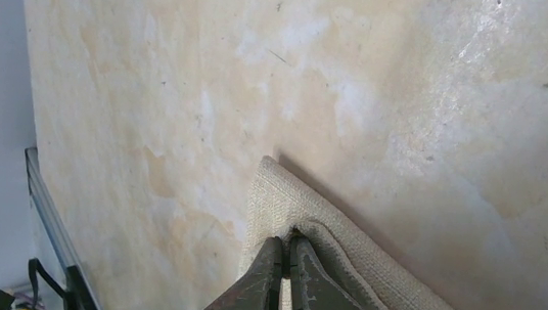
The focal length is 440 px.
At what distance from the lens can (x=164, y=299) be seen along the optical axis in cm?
29.2

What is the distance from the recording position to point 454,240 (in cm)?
10.8

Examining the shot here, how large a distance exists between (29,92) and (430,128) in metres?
0.60

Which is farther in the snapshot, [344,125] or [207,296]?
[207,296]

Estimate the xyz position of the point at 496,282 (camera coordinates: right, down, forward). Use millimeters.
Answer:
(53, 31, 101)

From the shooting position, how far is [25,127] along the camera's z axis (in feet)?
2.01

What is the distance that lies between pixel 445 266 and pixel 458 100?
0.141 ft

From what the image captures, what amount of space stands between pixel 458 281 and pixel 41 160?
0.56m

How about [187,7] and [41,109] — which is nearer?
[187,7]

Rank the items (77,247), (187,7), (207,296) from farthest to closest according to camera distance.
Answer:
(77,247)
(207,296)
(187,7)

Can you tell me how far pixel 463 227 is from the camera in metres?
0.11

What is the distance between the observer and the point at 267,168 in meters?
0.16

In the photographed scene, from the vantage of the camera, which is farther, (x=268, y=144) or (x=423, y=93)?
(x=268, y=144)

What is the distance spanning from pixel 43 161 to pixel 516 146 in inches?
22.34

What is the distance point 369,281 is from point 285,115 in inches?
2.50

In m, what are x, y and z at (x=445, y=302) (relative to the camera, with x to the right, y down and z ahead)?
(0.046, 0.039, 0.113)

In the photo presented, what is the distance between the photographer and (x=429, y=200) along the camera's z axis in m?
0.11

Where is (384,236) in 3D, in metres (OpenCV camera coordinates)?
(0.033, 0.024, 0.127)

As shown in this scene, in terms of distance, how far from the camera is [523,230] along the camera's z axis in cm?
9.4

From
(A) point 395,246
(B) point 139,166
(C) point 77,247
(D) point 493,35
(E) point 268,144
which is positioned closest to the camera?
(D) point 493,35

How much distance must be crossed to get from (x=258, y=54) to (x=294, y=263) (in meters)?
0.08

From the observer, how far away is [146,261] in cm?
30.6

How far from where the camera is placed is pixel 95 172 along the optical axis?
0.37 meters
